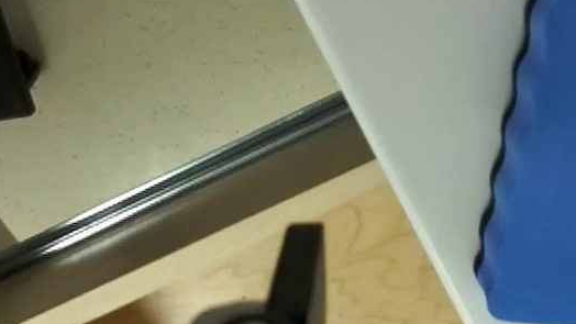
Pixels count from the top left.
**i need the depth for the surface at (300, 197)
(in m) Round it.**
Approx. 0.32 m.

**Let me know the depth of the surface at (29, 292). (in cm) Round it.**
Approx. 37 cm.

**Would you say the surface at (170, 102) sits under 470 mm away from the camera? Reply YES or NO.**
NO.

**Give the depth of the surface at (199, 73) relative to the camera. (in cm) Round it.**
Approx. 110 cm.

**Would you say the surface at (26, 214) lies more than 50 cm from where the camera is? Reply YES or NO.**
YES.

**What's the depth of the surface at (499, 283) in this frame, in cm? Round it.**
Approx. 21 cm.

